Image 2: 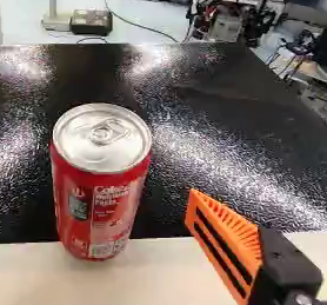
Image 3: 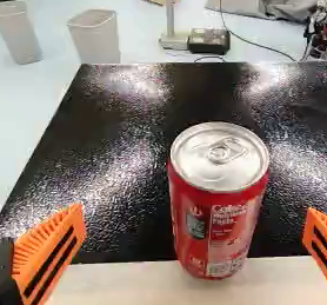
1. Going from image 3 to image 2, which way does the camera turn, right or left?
Right.
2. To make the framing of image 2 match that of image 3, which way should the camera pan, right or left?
Left.
